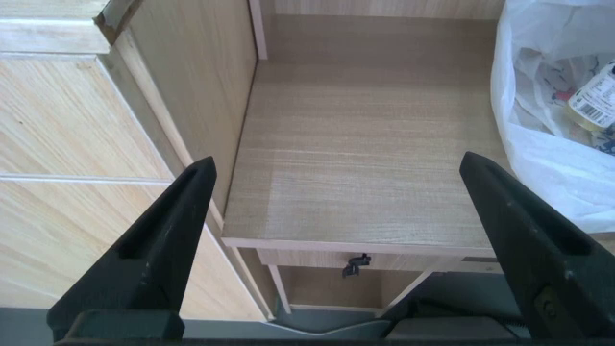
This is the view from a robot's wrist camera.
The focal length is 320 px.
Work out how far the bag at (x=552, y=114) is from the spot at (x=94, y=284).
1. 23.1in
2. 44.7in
1.
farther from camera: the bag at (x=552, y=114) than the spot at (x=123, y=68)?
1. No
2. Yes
2.
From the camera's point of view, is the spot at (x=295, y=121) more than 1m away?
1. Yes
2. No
2.
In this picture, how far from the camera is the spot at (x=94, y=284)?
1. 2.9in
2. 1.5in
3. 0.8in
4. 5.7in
1.
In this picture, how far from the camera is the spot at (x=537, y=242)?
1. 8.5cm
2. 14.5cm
1.
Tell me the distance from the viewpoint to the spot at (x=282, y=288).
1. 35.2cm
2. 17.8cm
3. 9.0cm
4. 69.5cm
4.
